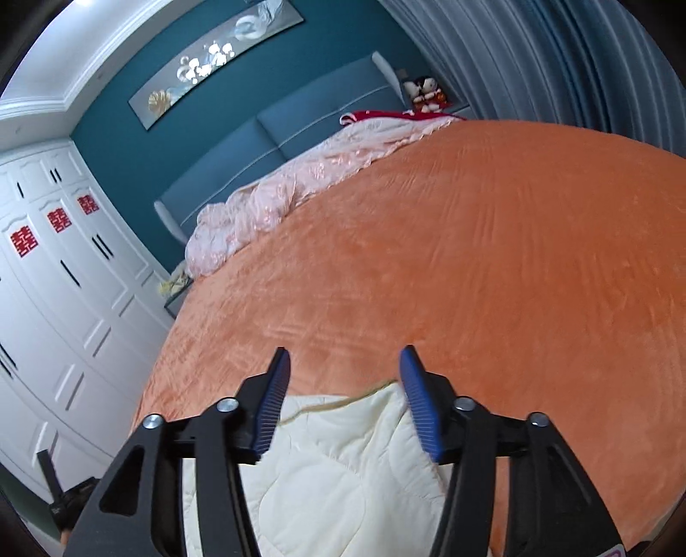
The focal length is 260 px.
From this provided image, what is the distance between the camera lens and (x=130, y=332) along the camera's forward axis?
1.288 metres

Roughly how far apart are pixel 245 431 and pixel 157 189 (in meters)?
2.087

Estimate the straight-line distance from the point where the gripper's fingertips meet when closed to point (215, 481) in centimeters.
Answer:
8.9

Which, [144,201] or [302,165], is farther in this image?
[144,201]

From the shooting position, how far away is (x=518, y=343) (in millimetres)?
235

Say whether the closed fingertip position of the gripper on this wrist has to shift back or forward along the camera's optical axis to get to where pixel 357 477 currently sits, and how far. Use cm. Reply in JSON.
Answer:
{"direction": "forward", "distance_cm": 7.4}

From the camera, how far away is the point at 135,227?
1.610 metres

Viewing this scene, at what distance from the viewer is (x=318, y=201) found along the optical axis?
3.641 feet

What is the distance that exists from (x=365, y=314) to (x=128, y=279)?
74.56 inches

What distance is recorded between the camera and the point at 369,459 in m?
0.214

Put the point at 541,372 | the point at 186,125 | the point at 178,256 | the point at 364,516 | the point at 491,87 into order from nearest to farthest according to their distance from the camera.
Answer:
the point at 364,516 → the point at 541,372 → the point at 491,87 → the point at 186,125 → the point at 178,256

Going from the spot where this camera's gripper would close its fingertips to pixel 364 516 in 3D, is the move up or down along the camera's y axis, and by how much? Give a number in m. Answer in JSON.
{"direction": "down", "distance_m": 0.157}

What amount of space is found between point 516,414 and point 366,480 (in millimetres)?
147

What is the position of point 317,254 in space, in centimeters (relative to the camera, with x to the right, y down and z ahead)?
(-6.4, -8.9, 68.0)

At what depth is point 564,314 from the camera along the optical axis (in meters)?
0.217

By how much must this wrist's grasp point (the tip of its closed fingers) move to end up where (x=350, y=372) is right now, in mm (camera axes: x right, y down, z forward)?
(9, 75, 218)

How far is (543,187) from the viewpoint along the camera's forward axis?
372 mm

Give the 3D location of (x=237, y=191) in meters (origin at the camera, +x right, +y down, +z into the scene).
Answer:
(-0.597, -0.552, 1.357)

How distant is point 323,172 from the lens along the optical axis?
47.93 inches

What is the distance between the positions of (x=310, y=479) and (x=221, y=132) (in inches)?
74.02

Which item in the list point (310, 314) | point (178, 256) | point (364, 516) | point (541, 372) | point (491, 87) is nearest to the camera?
point (364, 516)

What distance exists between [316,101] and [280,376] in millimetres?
1771

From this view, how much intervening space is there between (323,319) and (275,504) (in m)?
0.317

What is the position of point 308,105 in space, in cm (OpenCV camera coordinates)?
(-21.5, -116.1, 138.3)

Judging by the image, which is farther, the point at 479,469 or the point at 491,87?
the point at 491,87

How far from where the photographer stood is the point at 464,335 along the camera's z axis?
288 mm

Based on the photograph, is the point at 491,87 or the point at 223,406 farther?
the point at 491,87
